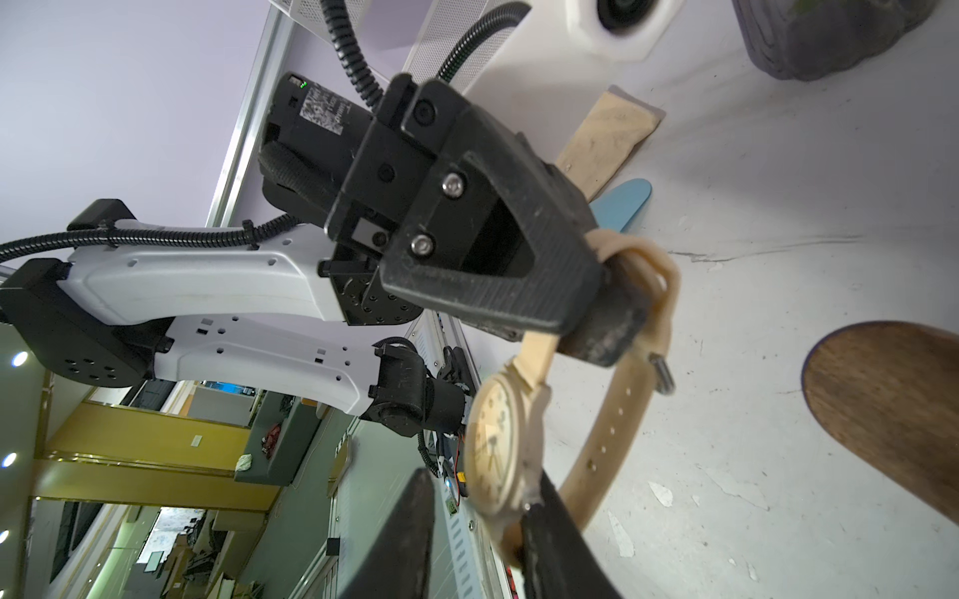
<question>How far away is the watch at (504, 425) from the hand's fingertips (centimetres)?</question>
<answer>2.8 cm from the fingertips.</answer>
